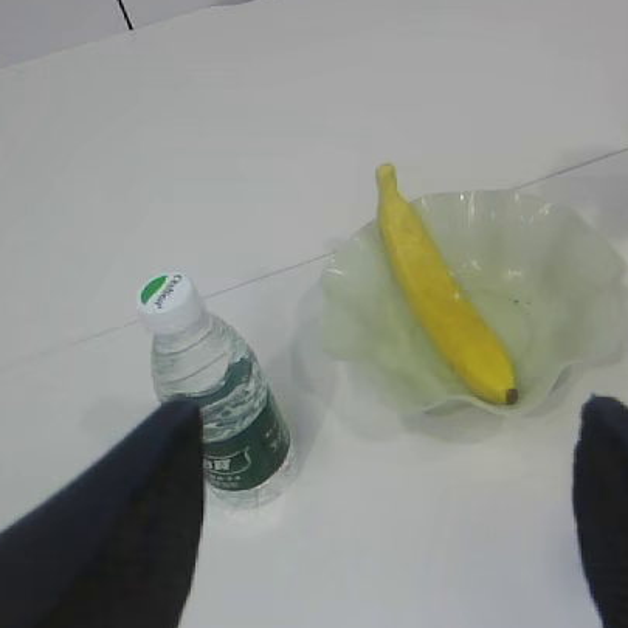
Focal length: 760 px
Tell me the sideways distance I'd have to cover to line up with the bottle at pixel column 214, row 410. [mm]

left: 92 mm

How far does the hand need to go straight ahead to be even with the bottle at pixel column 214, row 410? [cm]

26.3 cm

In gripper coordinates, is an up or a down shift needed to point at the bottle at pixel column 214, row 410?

down

